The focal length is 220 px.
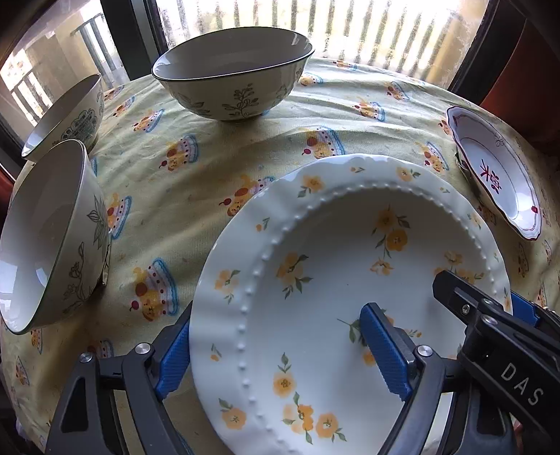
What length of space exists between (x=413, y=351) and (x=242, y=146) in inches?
6.63

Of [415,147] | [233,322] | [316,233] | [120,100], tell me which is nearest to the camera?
[233,322]

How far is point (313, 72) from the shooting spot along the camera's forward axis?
0.717 feet

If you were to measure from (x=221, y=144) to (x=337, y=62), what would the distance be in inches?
8.52

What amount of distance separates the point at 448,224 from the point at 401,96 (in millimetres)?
197

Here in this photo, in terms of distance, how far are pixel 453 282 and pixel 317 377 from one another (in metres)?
0.091

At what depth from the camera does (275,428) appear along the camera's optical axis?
67 millimetres

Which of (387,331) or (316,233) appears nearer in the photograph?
(387,331)

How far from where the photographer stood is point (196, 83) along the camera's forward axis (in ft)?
0.339

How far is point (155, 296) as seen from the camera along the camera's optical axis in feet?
0.380

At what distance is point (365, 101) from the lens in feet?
0.656

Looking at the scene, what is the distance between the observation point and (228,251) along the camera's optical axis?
0.097 metres

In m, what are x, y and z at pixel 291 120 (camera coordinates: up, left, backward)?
(0.094, -0.010, -0.180)

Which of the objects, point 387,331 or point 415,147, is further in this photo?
point 415,147

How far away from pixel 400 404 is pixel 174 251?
0.557ft

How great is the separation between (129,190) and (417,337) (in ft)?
0.766

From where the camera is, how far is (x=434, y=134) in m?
0.187

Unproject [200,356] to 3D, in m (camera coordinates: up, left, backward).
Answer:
(-0.054, 0.034, -0.078)

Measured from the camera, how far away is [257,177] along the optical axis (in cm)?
15.1

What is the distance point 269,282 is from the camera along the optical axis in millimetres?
98

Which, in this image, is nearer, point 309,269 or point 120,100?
point 309,269

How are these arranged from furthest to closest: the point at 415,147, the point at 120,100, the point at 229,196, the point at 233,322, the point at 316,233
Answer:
1. the point at 120,100
2. the point at 415,147
3. the point at 229,196
4. the point at 316,233
5. the point at 233,322

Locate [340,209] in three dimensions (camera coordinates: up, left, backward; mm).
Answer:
(10, -31, -113)
